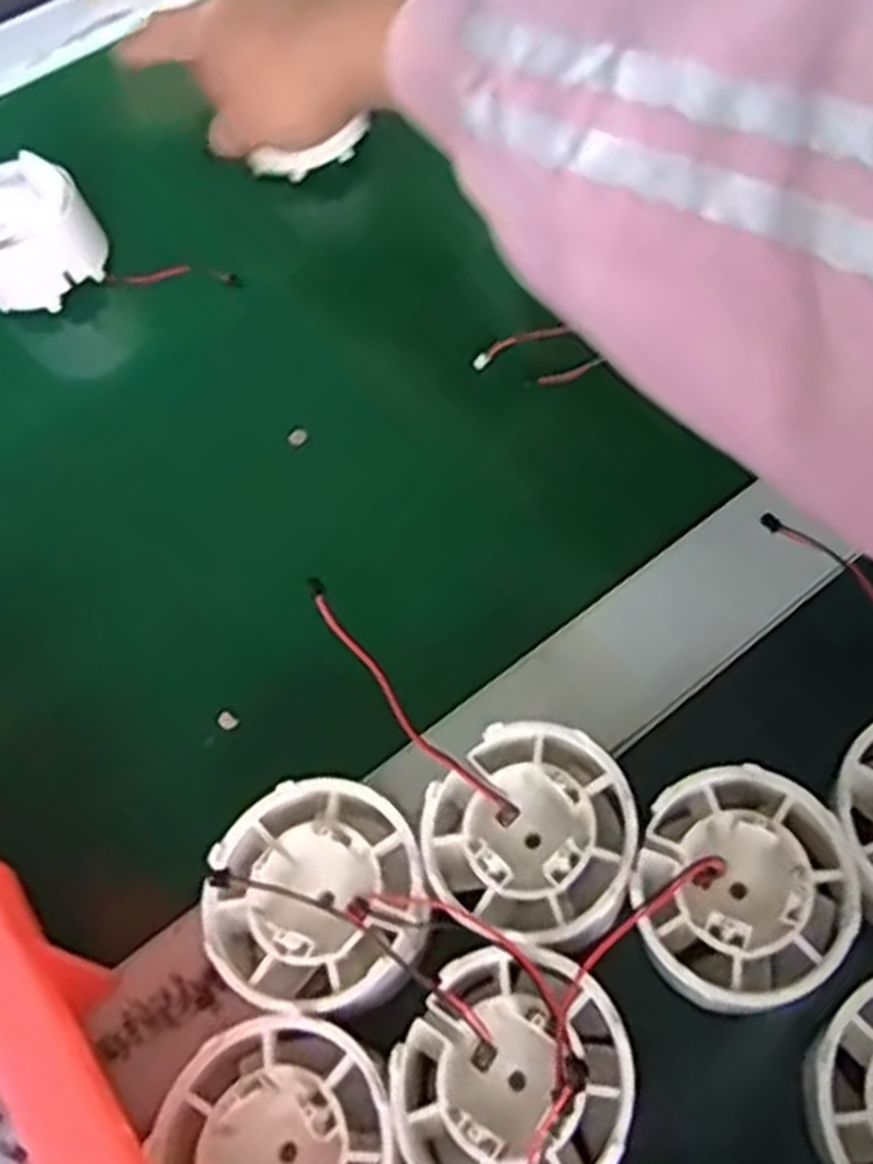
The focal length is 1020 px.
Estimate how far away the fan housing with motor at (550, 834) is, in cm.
25.3
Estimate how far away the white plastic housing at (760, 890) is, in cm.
24.3
